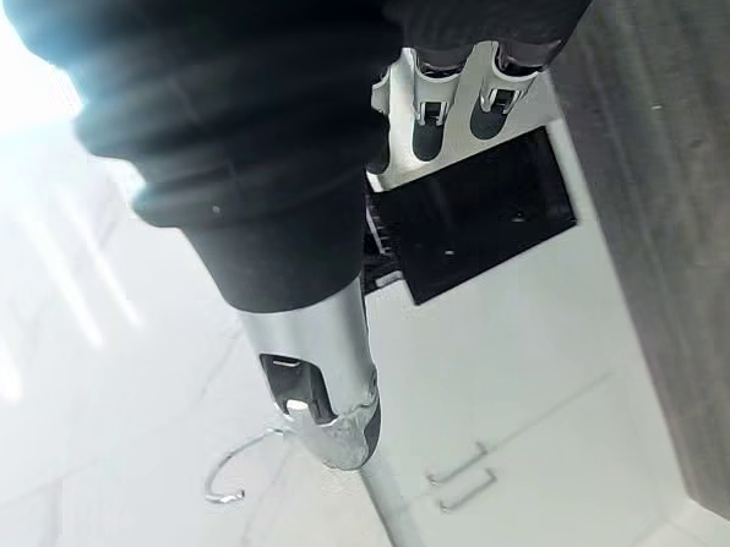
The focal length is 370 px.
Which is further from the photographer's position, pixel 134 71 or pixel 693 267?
pixel 693 267

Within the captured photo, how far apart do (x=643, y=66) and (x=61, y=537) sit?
53.63 inches

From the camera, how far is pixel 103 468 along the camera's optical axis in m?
0.66

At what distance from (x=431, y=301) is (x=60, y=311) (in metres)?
0.71

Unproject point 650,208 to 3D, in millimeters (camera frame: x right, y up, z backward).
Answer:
(569, 128, -764)

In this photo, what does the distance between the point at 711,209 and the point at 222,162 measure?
88.6 centimetres

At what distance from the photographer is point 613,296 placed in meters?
0.91

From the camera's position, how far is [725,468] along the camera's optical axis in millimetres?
790

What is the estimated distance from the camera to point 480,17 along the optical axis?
3.09 inches

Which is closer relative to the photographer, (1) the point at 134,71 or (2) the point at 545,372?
(1) the point at 134,71

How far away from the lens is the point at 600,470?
0.84 meters

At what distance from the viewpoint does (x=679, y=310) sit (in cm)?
77.7

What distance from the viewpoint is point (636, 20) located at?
2.216 ft

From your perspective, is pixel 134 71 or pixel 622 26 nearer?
pixel 134 71

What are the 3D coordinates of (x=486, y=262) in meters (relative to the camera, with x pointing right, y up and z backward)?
(0.257, 0.022, -0.792)

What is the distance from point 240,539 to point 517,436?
2.019 feet

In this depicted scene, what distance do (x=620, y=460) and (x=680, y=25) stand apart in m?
0.88

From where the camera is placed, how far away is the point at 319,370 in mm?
73

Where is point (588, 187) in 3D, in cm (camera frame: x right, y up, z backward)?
(51.3, 19.5, -88.1)

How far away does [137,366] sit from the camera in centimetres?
69.8

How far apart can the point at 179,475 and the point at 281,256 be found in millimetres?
835
